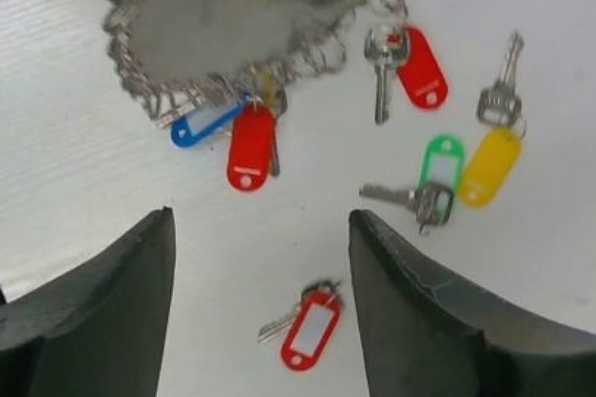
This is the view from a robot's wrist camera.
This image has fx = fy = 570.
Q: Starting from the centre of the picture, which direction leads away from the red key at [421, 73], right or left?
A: left
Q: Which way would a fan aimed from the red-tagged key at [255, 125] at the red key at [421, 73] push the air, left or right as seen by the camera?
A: right
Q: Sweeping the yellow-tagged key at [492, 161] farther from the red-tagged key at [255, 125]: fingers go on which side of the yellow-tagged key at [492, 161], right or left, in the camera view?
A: left
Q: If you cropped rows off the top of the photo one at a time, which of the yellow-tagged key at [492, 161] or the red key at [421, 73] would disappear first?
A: the red key
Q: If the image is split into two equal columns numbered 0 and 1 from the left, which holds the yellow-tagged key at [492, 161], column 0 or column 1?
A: column 1
